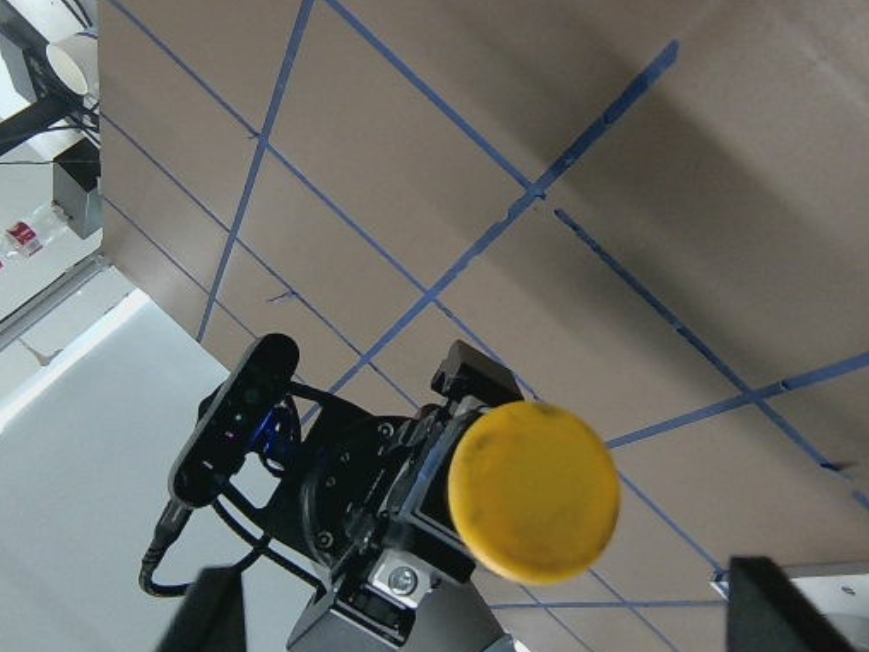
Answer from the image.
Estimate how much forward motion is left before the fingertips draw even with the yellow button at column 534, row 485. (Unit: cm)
2.0

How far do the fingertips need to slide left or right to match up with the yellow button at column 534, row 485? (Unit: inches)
right 0.5

